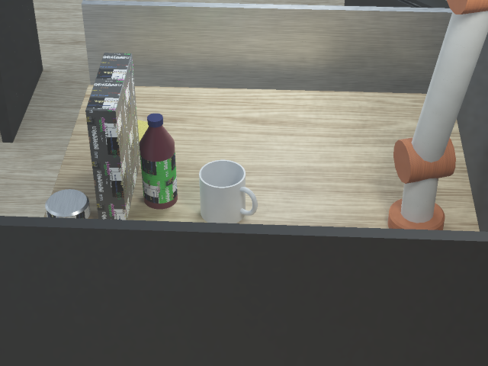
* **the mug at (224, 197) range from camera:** 1.89 m.
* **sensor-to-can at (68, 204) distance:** 1.93 m.
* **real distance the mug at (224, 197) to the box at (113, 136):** 0.24 m.
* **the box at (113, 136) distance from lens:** 1.81 m.
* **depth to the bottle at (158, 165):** 1.90 m.
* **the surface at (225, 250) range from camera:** 1.34 m.
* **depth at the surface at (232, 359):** 1.47 m.
